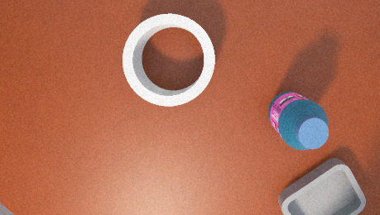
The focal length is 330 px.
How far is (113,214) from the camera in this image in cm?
43.4

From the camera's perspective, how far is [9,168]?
0.43 m

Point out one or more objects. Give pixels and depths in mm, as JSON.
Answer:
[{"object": "bottle", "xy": [299, 121], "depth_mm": 302}, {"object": "tray", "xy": [322, 200], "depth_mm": 409}]

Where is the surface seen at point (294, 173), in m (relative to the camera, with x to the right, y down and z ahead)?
(0.134, 0.084, 0.408)

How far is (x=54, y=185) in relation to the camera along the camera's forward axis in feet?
1.42

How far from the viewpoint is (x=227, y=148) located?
408mm

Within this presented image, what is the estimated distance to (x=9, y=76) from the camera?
41.0 cm

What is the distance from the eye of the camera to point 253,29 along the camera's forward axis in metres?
0.38

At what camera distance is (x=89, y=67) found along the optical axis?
0.40 m

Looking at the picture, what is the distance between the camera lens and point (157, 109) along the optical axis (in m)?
0.41
